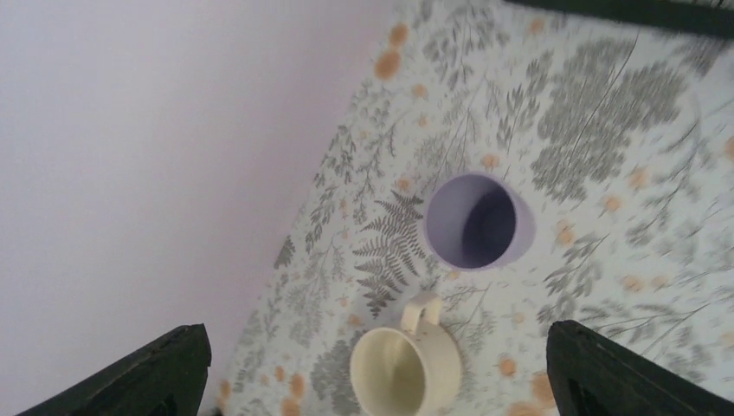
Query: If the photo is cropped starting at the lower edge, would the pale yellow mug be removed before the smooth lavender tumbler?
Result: yes
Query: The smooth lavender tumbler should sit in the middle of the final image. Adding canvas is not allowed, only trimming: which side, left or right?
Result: left
